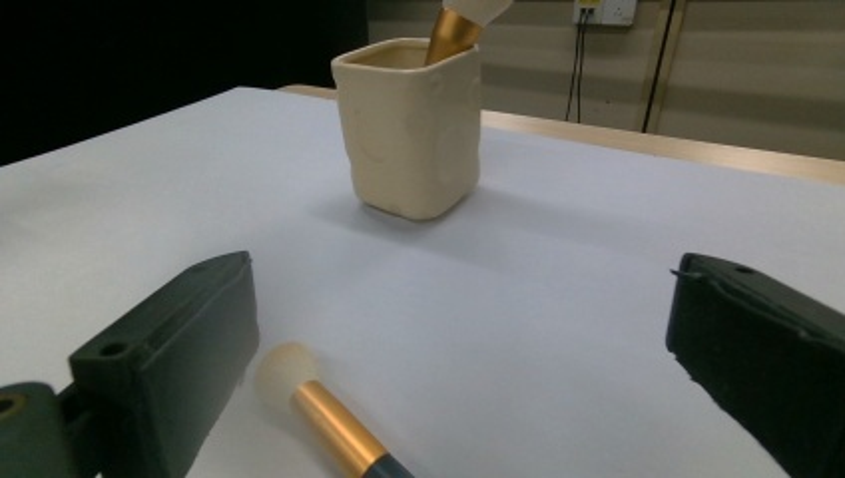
Measure longest side of the cream square cup.
Options: 82 mm | 30 mm | 135 mm | 49 mm
135 mm
Which has the lower depth value, the makeup brush seen at x=289, y=385 or the gold ferrule seen at x=455, y=34?
Options: the makeup brush | the gold ferrule
the makeup brush
Can I get the width of the cream square cup?
Options: 53 mm | 95 mm
95 mm
Range to the cream square cup?
Options: 57 mm | 27 mm | 121 mm | 257 mm
257 mm
